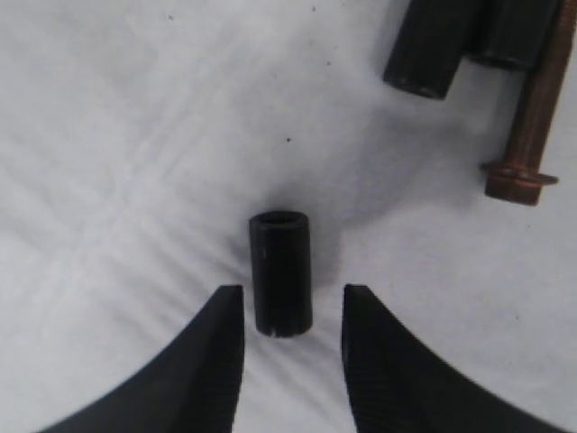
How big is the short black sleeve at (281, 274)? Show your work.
True span ≈ 3.7 cm
Endpoints: (278, 211), (284, 337)
Apparent span = √((284 − 278)² + (337 − 211)²) = 126 px
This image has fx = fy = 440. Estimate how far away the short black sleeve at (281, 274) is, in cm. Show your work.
Depth = focal length × true span / apparent span = 440 × 3.7 / 126 = 12.9 cm
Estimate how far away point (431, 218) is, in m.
0.140
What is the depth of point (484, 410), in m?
0.064
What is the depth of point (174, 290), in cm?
14.0
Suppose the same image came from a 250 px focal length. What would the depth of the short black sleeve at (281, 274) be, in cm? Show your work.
Depth = focal length × true span / apparent span = 250 × 3.7 / 126 = 7.3 cm
